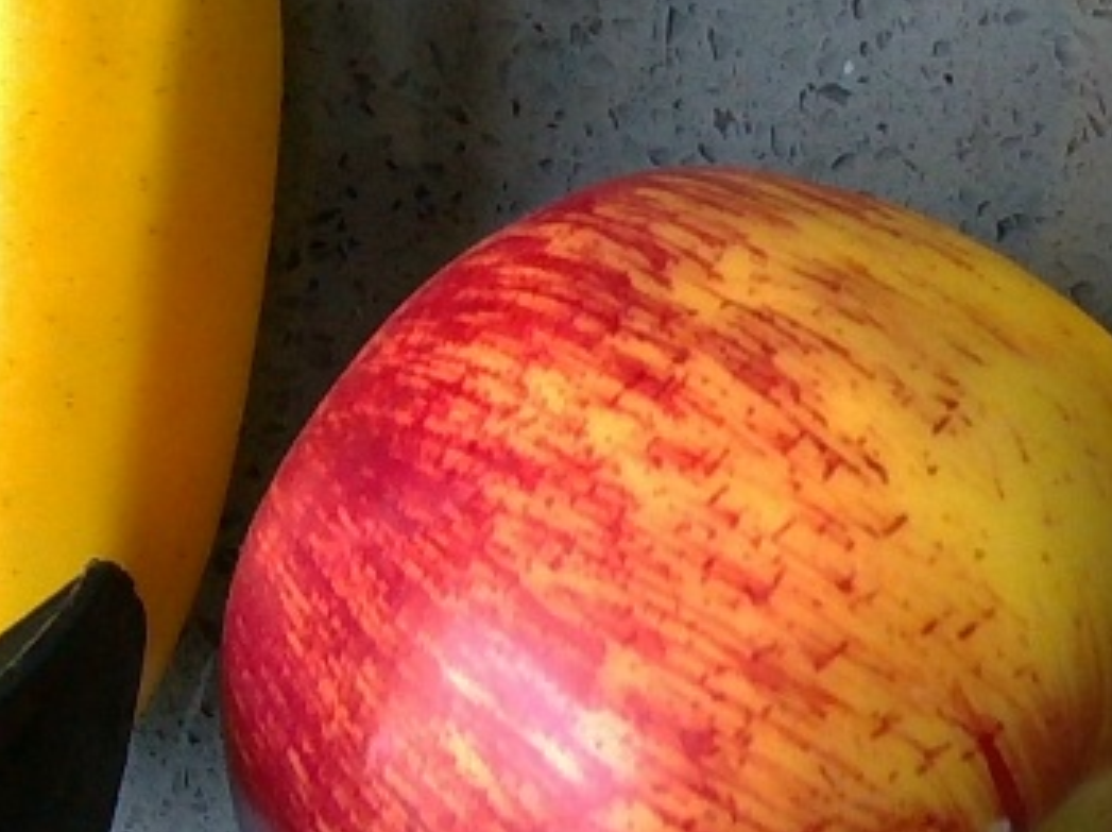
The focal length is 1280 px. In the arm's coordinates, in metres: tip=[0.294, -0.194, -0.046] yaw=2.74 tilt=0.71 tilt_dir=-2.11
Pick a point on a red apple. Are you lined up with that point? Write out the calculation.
Red apple: at (724, 616)
Where the gripper would land if lowered straight down: (642, 610)
Offset right in the picture ≈ -0.003 m
Offset up in the picture ≈ 0.001 m
Picture right, in the arm's axes = (cos(yaw), sin(yaw)) = (cos(2.74), sin(2.74)) = (-0.920, 0.391)
Picture up, in the arm's axes = (-sin(yaw), cos(yaw)) = (-0.391, -0.920)
Move = offset right · picture right + offset up · picture up = -0.003 · (-0.920, 0.391) + 0.001 · (-0.391, -0.920) = (0.002, -0.002) m
Goal = tip + move = (0.294, -0.194) + (0.002, -0.002) = (0.296, -0.196) m
Distance to move = √(0.002² + (-0.002)²) = 0.003 m
Lined up (within 0.02 m)? 0.003 < 0.02, so yes
